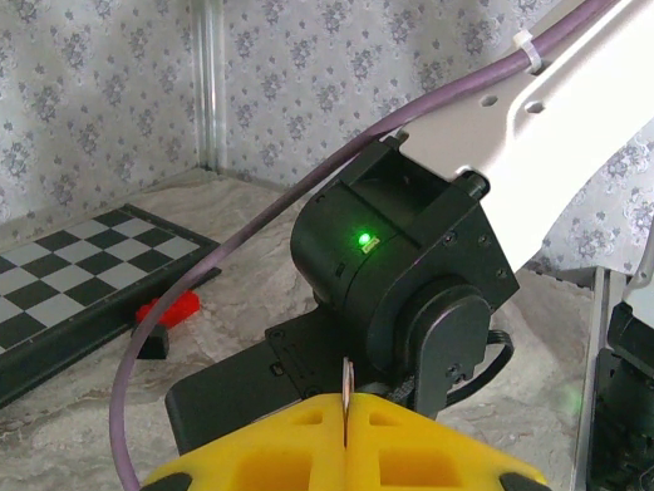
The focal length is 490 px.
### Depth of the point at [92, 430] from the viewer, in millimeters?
Its depth is about 424 mm.

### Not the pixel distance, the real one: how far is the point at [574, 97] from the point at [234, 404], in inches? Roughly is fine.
~7 in

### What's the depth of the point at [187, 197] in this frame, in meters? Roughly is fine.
Roughly 0.83 m.

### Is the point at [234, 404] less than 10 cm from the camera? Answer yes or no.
no

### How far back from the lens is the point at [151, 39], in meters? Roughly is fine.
Approximately 0.81 m.

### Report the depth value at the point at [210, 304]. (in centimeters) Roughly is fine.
58 cm from the camera.

